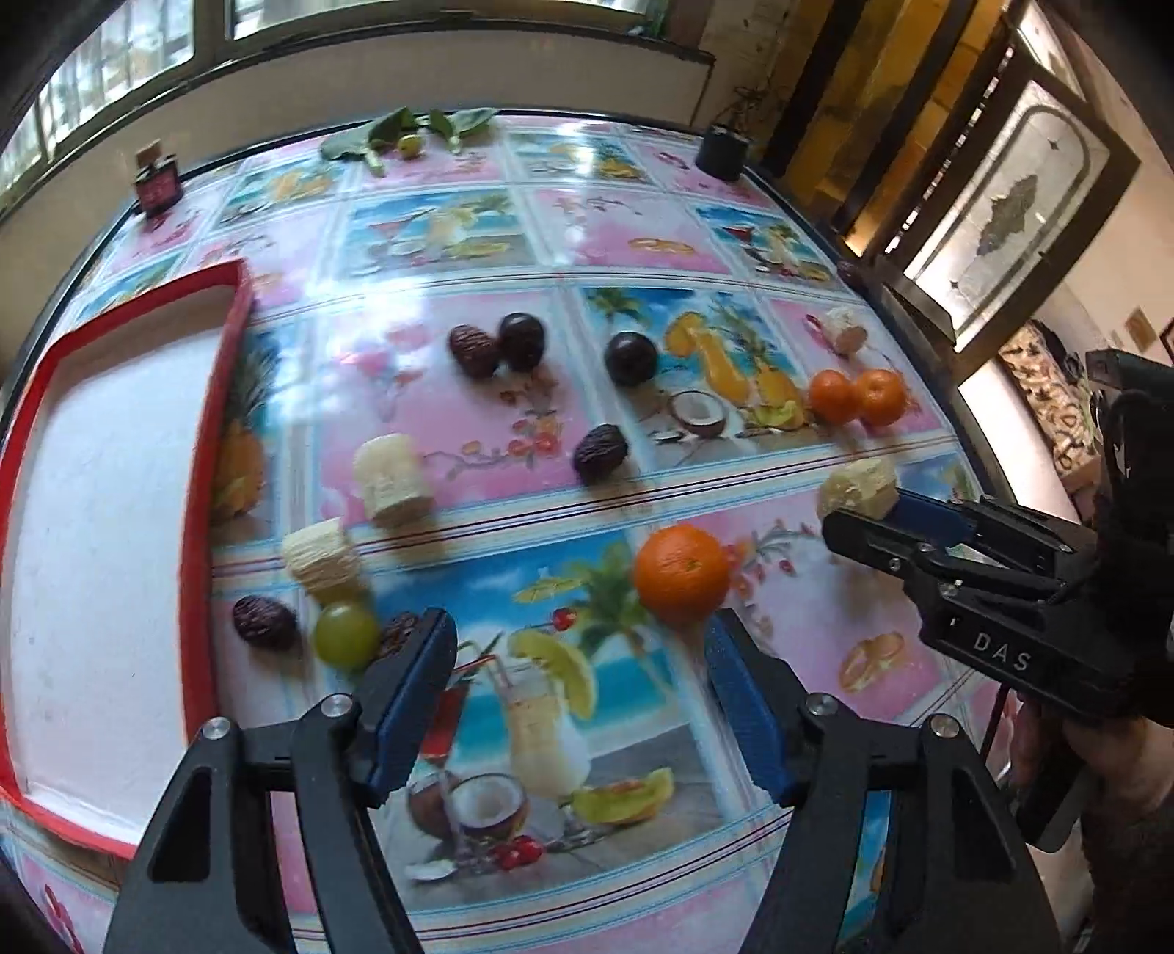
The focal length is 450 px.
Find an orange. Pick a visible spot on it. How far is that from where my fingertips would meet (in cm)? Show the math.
Where the fingertips would meet: pixel (581, 614), depth ≈ 13.1 cm
Orange: pixel (679, 571), depth ≈ 14.9 cm
Ahead = object depth - fingertip depth = 14.9 - 13.1 = 1.8 cm
Right of the fingertips ≈ 3.3 cm
Down from the fingertips ≈ -1.0 cm
Straight-line distance = √(ahead² + right² + down²) = √(1.8² + 3.3² + (-1.0)²) = 3.9 cm
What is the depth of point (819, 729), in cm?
6.2
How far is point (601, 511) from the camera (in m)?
0.184
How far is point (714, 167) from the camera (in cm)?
39.1
